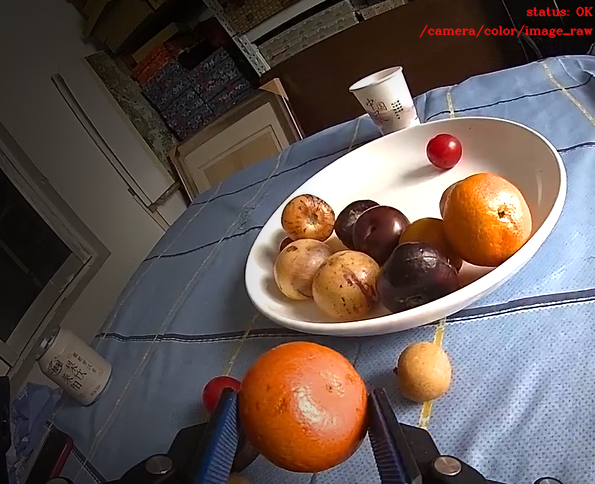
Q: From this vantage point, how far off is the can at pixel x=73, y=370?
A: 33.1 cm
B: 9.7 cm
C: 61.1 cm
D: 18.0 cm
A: A: 33.1 cm
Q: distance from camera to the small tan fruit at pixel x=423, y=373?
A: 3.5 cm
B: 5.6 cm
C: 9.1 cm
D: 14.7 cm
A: D: 14.7 cm
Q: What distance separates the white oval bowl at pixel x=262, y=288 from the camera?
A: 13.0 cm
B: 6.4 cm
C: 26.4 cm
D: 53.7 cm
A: C: 26.4 cm
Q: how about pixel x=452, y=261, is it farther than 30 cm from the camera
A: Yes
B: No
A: B: No
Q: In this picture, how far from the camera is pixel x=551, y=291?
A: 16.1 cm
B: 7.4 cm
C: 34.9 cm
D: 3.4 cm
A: A: 16.1 cm
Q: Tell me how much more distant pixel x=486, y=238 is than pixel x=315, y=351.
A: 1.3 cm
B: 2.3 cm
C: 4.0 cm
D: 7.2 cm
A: C: 4.0 cm
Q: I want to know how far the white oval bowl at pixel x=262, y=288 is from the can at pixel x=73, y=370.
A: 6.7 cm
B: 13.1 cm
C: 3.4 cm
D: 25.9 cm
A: D: 25.9 cm
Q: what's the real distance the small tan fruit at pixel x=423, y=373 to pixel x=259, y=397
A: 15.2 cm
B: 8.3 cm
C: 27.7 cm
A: B: 8.3 cm
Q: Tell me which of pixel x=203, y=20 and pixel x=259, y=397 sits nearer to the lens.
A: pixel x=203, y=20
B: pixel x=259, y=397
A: B: pixel x=259, y=397
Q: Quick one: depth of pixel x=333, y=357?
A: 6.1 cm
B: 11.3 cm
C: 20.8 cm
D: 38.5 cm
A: B: 11.3 cm
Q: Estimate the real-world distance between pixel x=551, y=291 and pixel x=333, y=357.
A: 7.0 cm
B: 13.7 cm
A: B: 13.7 cm
